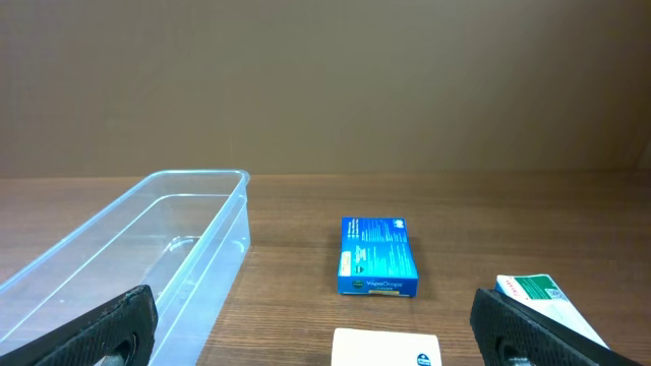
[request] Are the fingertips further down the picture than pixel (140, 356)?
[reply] No.
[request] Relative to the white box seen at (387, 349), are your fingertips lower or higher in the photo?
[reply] In the photo, the fingertips appear higher than the white box seen at (387, 349).
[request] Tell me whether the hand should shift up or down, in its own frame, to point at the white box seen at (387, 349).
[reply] For pointing at the white box seen at (387, 349), the required vertical shift in the end effector's frame is down.
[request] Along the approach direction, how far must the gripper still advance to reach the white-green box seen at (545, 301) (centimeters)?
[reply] Something like 15.8 centimeters.
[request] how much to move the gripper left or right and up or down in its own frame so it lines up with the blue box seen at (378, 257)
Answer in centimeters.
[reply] To line the gripper up with the blue box seen at (378, 257) in its own frame, it should move 6.0 centimeters to the right and 15.4 centimeters down.
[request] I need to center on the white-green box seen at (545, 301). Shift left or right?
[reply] Right.
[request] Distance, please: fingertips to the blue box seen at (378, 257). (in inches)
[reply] About 10.9 inches straight-line.
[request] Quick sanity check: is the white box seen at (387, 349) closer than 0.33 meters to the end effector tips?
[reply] yes
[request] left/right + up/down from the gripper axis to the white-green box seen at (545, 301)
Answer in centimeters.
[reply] You'd move 20.4 centimeters to the right and 15.4 centimeters down.
